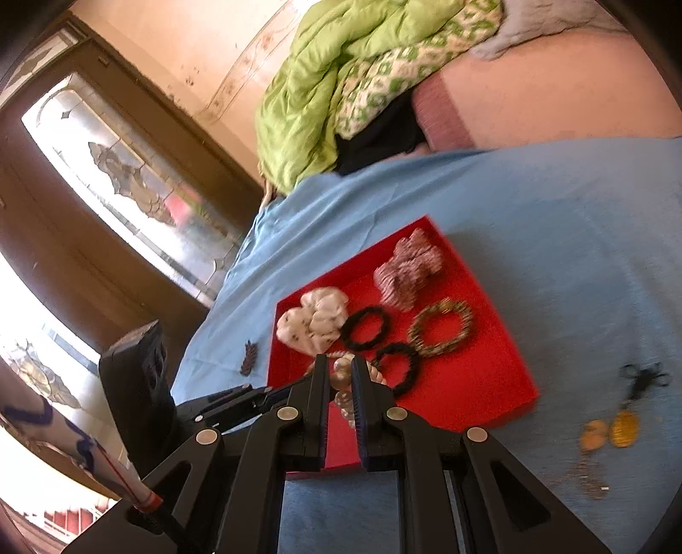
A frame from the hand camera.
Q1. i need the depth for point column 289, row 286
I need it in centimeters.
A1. About 43.8 centimeters.

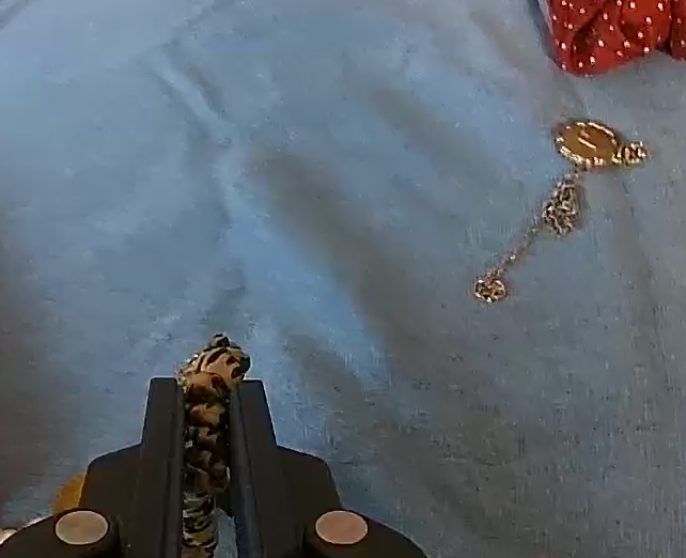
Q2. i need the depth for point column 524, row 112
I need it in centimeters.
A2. About 23.3 centimeters.

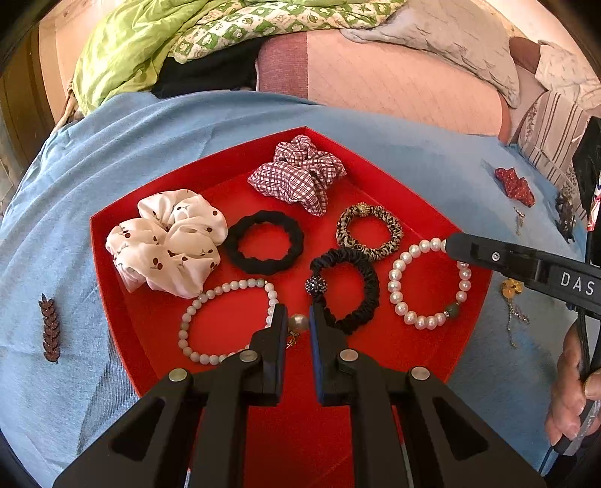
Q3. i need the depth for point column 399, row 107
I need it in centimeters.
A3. About 43.0 centimeters.

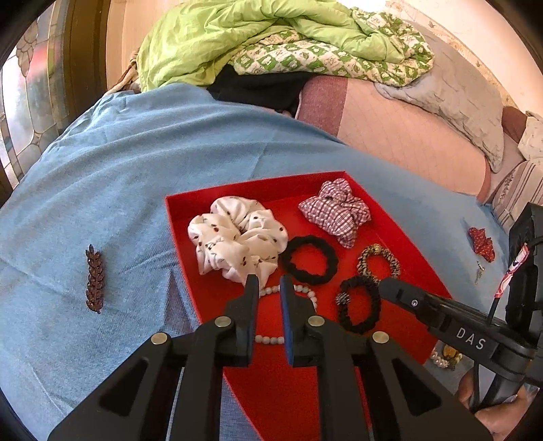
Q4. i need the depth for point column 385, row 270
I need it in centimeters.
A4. About 21.0 centimeters.

